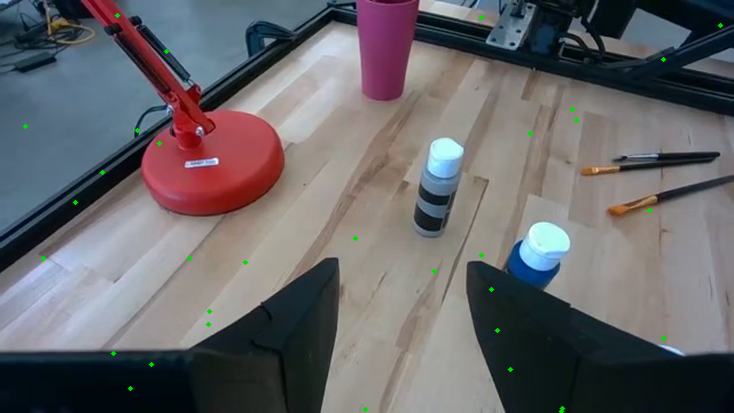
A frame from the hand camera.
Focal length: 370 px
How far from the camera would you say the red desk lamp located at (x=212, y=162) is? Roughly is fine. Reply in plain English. From the lens, the red desk lamp located at (x=212, y=162) is about 38 cm away.
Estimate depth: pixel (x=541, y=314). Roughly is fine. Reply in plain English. Along the camera's viewing axis, pixel (x=541, y=314) is 7 cm out.
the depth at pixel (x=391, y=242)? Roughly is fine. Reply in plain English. From the look of it, pixel (x=391, y=242) is 36 cm from the camera.
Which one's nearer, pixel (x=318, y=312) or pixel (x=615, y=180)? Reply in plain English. Measured from the camera, the closer of pixel (x=318, y=312) and pixel (x=615, y=180) is pixel (x=318, y=312).
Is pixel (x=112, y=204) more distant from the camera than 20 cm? yep
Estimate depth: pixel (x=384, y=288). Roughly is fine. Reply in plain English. From the lens, pixel (x=384, y=288) is about 33 cm away.
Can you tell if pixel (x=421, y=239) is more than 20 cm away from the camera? yep
